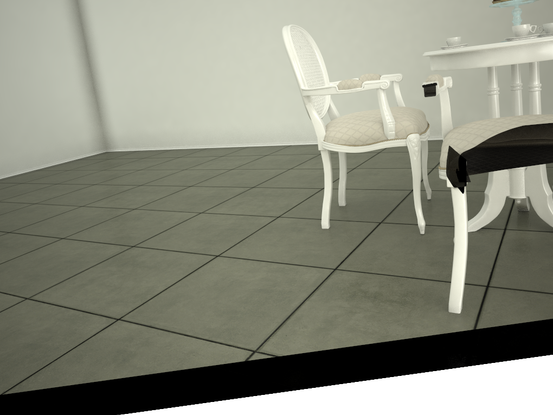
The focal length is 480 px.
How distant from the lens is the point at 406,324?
156 centimetres

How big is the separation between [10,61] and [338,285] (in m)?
5.57

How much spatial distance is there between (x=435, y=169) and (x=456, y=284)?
2.02m

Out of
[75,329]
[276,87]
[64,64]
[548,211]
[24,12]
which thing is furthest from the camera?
[64,64]

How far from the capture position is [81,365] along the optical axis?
1573 mm

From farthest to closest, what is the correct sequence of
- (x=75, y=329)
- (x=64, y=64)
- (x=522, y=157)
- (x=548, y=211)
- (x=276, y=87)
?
(x=64, y=64) → (x=276, y=87) → (x=548, y=211) → (x=75, y=329) → (x=522, y=157)

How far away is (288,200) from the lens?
3136 mm

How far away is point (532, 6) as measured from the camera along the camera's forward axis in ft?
12.5

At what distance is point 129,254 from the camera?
2.52m

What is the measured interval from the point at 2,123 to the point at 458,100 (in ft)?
16.9

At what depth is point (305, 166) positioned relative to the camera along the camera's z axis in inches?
161

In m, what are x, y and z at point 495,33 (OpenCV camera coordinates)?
(1.89, -1.49, 4.01)

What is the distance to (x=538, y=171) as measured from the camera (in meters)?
2.05

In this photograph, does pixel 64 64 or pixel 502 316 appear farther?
pixel 64 64

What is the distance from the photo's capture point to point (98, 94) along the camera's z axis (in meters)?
6.73

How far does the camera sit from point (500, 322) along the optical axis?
1.50 m

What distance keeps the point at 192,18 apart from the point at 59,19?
2035 millimetres

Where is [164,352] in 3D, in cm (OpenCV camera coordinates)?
(-36, 46, 158)

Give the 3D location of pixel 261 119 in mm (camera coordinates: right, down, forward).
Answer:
(-179, -1016, 5478)

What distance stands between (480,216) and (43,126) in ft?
18.6

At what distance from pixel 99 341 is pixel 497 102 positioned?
1.86 m

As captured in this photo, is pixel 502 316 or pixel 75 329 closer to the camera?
pixel 502 316

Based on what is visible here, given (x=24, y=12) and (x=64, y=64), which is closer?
(x=24, y=12)
